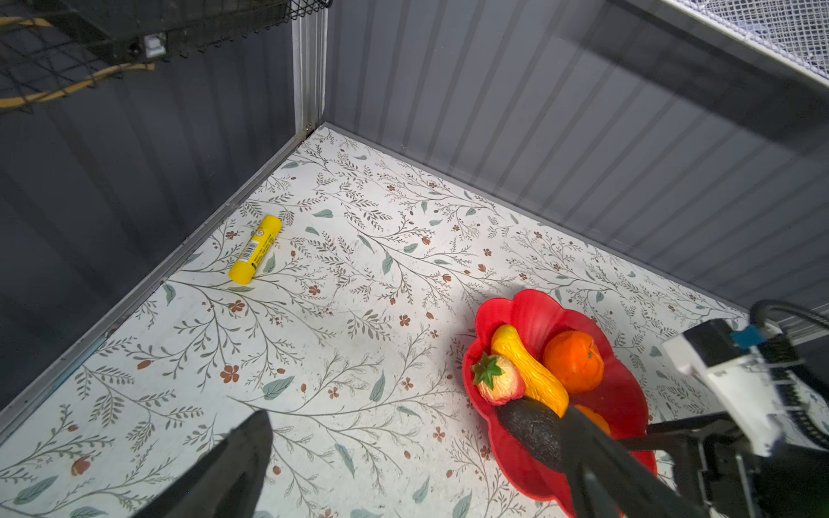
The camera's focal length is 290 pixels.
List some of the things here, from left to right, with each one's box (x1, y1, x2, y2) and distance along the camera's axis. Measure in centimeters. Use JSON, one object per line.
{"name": "yellow glue stick", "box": [228, 215, 282, 285], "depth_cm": 35.5}
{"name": "red flower-shaped bowl", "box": [462, 290, 656, 517], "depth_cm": 43.3}
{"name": "yellow squash", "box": [491, 325, 569, 417], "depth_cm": 35.8}
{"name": "dark green avocado", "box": [494, 397, 563, 472], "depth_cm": 32.3}
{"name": "orange fruit", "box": [542, 331, 604, 394], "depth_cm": 36.8}

